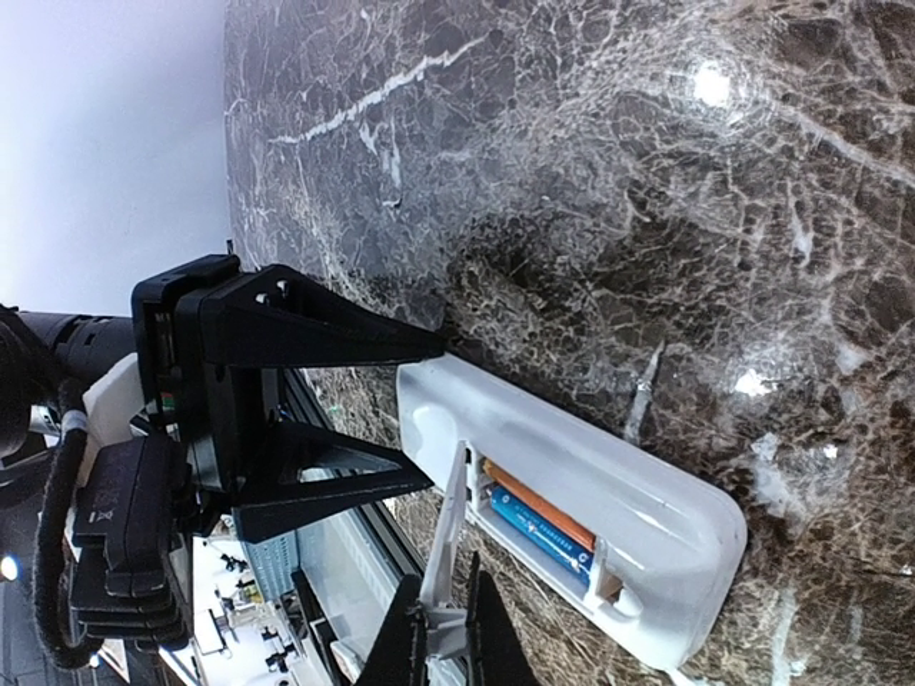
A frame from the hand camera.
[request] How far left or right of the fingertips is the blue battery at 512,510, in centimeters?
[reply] 1.8 to the right
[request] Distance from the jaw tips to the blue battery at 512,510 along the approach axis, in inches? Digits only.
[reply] 1.3
